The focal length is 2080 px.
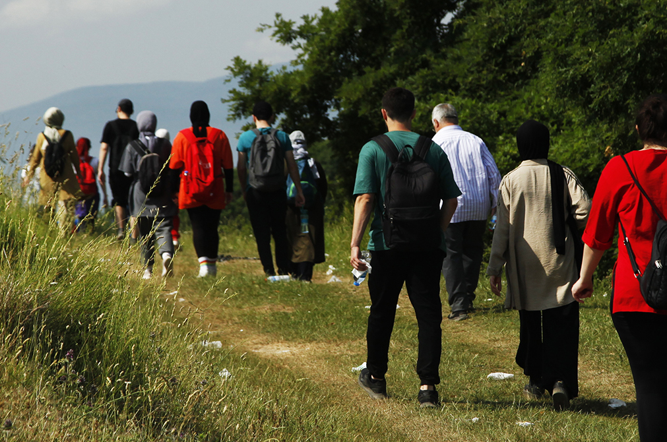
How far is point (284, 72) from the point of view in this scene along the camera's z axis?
176 ft

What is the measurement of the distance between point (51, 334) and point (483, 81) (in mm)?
30046

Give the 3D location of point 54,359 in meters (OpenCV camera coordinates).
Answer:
(-1.55, 0.77, 11.61)

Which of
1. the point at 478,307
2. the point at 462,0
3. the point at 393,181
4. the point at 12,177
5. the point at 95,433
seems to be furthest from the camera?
the point at 462,0

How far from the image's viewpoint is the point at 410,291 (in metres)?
14.5

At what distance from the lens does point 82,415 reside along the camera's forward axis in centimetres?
989

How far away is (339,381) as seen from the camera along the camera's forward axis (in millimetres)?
16523

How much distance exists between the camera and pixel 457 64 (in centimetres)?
4400

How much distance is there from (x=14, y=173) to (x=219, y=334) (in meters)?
3.79

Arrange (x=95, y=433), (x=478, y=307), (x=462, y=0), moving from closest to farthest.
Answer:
(x=95, y=433)
(x=478, y=307)
(x=462, y=0)

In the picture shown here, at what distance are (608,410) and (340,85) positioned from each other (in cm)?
3746

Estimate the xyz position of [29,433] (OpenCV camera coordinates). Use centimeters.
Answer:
(-127, 89, 876)

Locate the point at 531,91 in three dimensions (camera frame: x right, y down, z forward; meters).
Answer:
(3.46, -2.26, 36.19)

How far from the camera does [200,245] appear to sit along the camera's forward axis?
26911 millimetres

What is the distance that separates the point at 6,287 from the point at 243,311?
37.9ft

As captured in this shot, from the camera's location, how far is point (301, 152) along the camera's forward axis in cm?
2868

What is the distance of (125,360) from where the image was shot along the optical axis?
1241cm

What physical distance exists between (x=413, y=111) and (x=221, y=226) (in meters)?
38.6

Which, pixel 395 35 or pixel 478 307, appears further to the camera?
pixel 395 35

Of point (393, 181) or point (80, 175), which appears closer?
point (393, 181)

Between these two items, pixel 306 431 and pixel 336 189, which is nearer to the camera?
pixel 306 431

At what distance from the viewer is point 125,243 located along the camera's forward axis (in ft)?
51.7

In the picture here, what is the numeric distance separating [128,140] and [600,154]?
24.6ft
